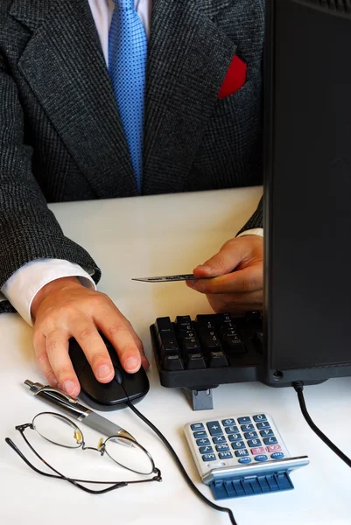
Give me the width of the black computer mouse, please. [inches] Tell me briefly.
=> Approximately 2.2 in.
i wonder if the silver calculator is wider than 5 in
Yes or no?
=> No
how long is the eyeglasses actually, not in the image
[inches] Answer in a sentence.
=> I'd put the eyeglasses at 5.4 in.
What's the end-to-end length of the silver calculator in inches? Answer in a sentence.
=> It's about 4.2 in long.
